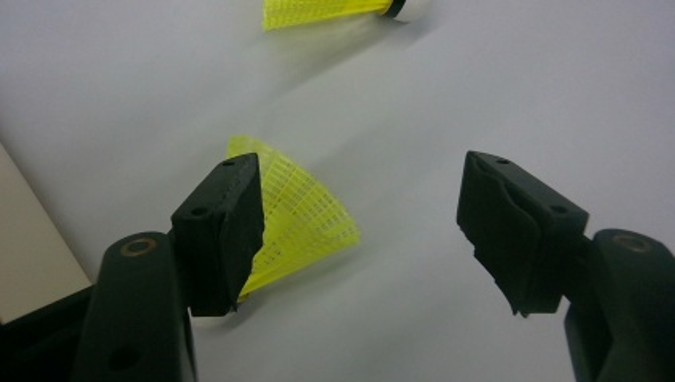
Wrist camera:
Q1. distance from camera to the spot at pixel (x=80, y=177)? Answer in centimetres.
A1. Around 17 centimetres.

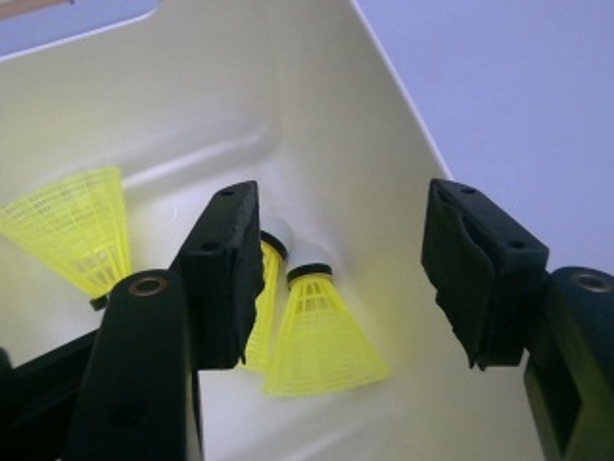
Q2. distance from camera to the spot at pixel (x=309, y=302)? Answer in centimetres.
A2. Around 22 centimetres.

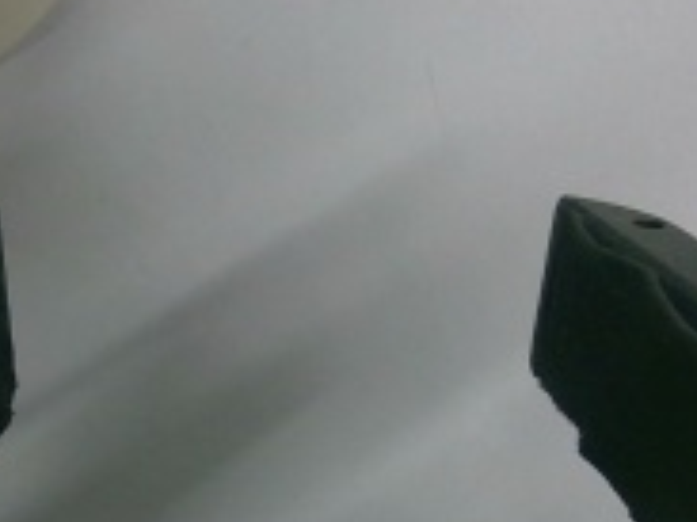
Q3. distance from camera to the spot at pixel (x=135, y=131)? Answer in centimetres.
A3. Around 14 centimetres.

